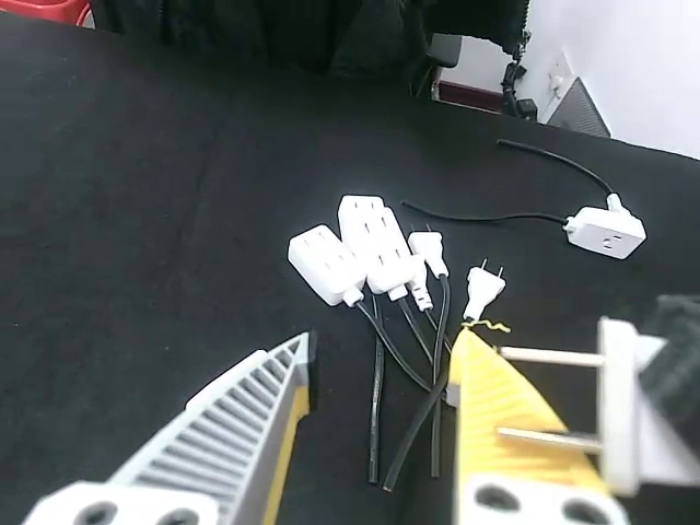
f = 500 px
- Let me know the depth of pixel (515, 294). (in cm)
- The range from the camera to pixel (515, 294) is 35.0 centimetres.
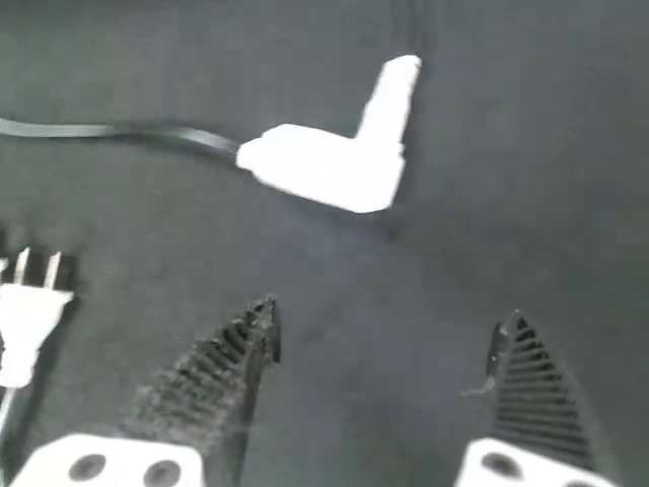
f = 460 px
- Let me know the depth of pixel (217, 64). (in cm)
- The range from the camera to pixel (217, 64) is 19.5 centimetres.
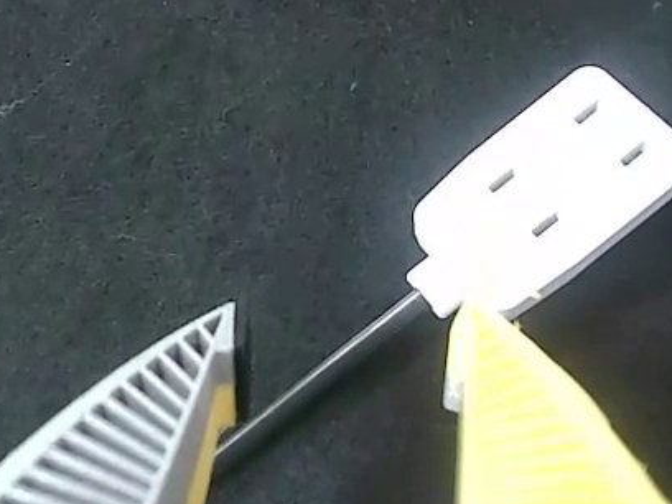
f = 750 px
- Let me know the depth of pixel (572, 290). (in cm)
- The range from the camera to pixel (572, 290) is 16.1 centimetres.
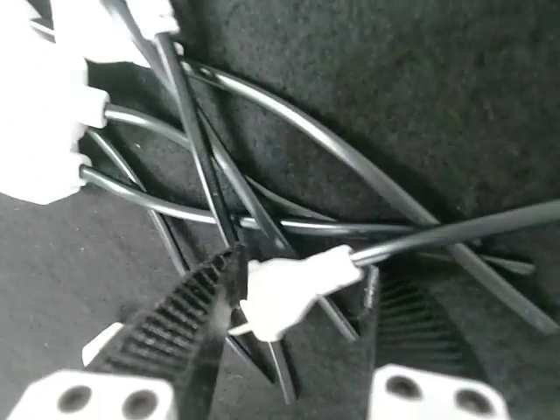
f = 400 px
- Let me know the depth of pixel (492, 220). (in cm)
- The range from the camera to pixel (492, 220) is 9.9 centimetres.
